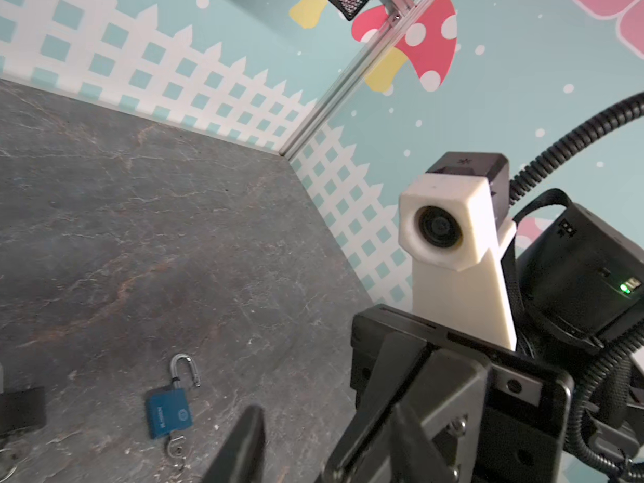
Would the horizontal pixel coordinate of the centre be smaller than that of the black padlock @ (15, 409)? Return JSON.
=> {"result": "no"}
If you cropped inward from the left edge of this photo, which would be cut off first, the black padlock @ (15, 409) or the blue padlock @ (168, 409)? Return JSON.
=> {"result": "the black padlock"}
